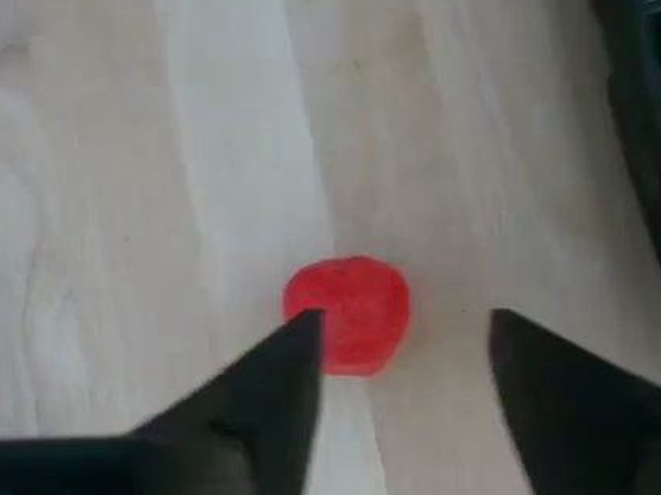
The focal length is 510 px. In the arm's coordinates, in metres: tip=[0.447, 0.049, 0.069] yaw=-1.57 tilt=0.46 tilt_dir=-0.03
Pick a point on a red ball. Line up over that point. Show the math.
Red ball: pixel (355, 288)
Going straight down, the gripper lands at: (397, 326)
Error right in the picture ≈ -0.012 m
Error up in the picture ≈ 0.012 m
Picture right, in the arm's axes = (cos(yaw), sin(yaw)) = (cos(-1.57), sin(-1.57)) = (0.001, -1.000)
Picture up, in the arm's axes = (-sin(yaw), cos(yaw)) = (1.000, 0.001)
Move = error right × picture right + error up × picture up = -0.012 × (0.001, -1.000) + 0.012 × (1.000, 0.001) = (0.012, 0.012) m
Goal = tip + move = (0.447, 0.049) + (0.012, 0.012) = (0.459, 0.061) m
Distance to move = √(0.012² + 0.012²) = 0.017 m
Lined up before moving (within 0.02 m)? 0.017 < 0.02, so yes
